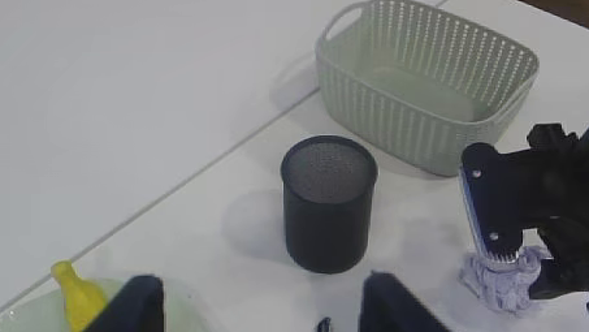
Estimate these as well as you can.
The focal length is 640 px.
Judged by actual dimensions rather than image size, the smaller of the basket at pixel (429, 82) and the holder at pixel (327, 203) is the holder.
If the paper at pixel (494, 276) were picked up and set down at the holder at pixel (327, 203), it would have traveled across the image to the left.
In image terms, the vertical direction the basket at pixel (429, 82) must move to reach the paper at pixel (494, 276) is down.
As the camera sees it, getting the basket at pixel (429, 82) to the holder at pixel (327, 203) takes a move of 149 mm to the left, 124 mm down and 234 mm back.
